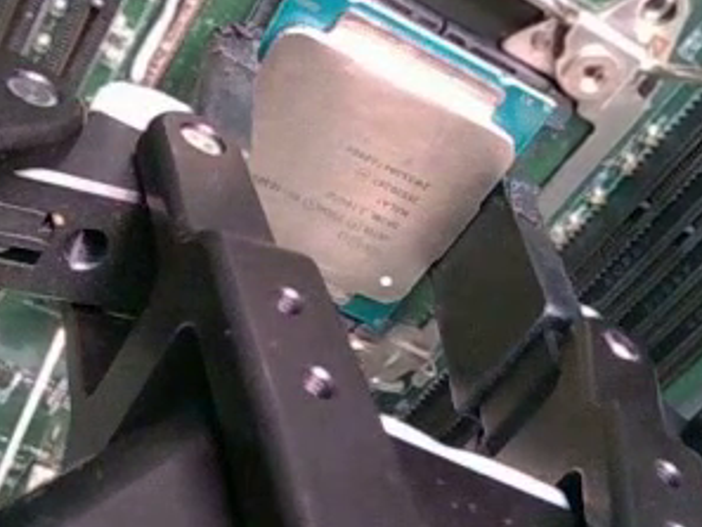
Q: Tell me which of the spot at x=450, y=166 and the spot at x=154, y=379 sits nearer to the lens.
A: The spot at x=154, y=379 is nearer the lens.
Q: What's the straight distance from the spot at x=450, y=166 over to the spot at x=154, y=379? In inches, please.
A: They're about 2.9in apart.
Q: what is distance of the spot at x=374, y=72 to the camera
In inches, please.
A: Its depth is about 5.5in.
